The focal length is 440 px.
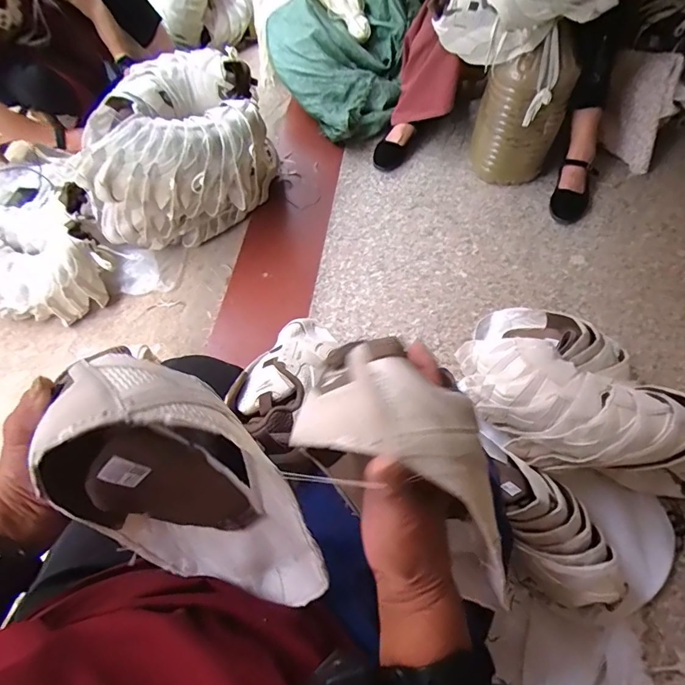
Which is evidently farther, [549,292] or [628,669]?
[549,292]

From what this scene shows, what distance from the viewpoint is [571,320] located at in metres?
0.868

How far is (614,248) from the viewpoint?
109.1 centimetres

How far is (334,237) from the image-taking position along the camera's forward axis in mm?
1146

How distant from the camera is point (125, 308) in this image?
1174mm

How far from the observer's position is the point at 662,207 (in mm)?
1156

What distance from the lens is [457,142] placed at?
1.285 meters

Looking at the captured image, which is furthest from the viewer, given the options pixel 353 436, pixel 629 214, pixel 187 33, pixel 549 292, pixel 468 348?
pixel 187 33

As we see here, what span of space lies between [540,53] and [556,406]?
0.748 metres

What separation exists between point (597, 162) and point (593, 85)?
0.919ft

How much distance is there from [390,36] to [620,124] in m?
0.678

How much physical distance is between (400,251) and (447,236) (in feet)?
0.415

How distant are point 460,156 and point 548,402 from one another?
84.4cm

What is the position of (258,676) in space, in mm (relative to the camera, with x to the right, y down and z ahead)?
(-51, 201, 267)

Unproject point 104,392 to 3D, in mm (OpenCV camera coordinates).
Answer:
(-133, 28, 249)

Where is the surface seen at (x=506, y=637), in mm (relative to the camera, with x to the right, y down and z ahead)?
(257, 463, 696)

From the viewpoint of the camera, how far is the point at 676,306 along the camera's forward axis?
100.8 cm

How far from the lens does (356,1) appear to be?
1258 millimetres

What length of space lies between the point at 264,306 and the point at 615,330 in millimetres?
794

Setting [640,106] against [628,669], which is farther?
[640,106]

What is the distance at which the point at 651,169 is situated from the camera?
119.7 cm

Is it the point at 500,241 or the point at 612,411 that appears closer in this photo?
the point at 612,411

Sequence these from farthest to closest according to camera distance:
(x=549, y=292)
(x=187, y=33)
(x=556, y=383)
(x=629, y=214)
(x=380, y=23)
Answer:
(x=187, y=33) → (x=380, y=23) → (x=629, y=214) → (x=549, y=292) → (x=556, y=383)
